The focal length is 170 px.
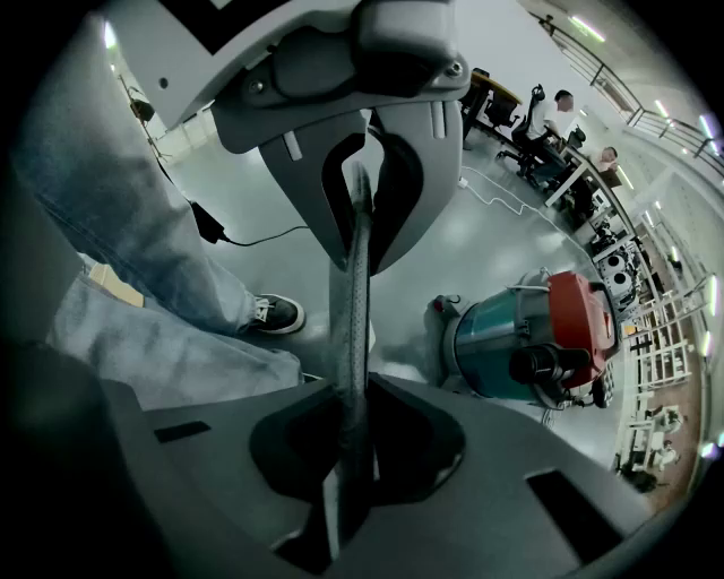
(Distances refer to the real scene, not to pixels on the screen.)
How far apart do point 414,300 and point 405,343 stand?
14.6 cm

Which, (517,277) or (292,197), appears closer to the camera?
(292,197)

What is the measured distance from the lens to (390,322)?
51.8cm

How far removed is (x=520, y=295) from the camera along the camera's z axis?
264 millimetres

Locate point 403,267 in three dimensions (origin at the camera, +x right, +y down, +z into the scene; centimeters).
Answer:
(14.6, -7.4, 60.1)

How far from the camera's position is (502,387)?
283mm

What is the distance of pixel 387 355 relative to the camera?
0.478 metres

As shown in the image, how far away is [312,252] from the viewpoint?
0.579 metres

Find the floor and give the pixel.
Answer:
(475,249)

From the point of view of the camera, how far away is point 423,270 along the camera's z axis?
0.609 m

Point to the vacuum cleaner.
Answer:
(532, 335)

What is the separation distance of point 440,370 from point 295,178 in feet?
1.905

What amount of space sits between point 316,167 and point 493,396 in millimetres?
543

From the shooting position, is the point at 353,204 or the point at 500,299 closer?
the point at 353,204

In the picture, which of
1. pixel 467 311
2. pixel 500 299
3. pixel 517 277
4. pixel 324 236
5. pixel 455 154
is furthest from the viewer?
pixel 517 277

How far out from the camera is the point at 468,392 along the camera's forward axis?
14.85 inches

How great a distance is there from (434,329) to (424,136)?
552 mm

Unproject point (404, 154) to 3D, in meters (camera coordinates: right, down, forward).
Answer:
(0.021, -0.066, 0.071)

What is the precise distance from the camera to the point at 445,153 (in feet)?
0.199
